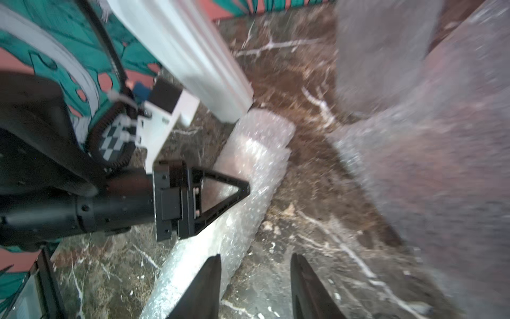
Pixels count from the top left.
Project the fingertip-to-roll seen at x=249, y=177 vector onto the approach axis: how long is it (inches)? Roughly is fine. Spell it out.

five inches

